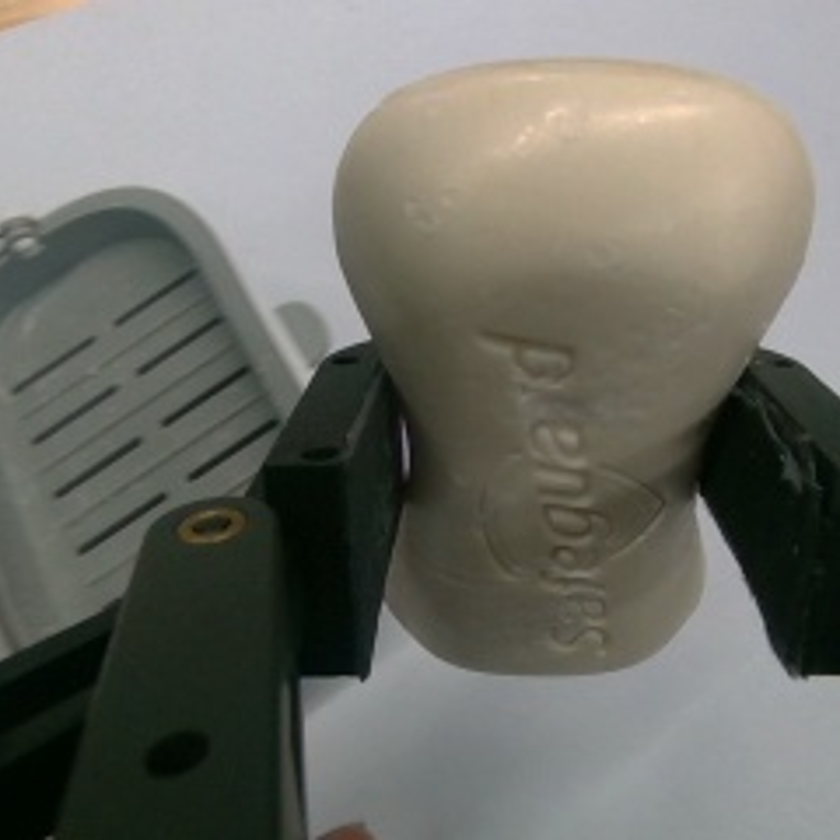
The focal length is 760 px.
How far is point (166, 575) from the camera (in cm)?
6.7
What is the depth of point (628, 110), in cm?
7.5
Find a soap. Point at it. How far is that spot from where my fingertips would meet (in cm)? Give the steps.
Where the fingertips would meet: at (541, 387), depth ≈ 10.8 cm
Soap: at (572, 197), depth ≈ 7.5 cm
Ahead = object depth − fingertip depth = 7.5 − 10.8 = -3.3 cm
Right of the fingertips ≈ 0.2 cm
Down from the fingertips ≈ -1.7 cm
Total distance = √(ahead² + right² + down²) = √((-3.3)² + 0.2² + (-1.7)²) = 3.7 cm
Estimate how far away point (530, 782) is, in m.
0.190
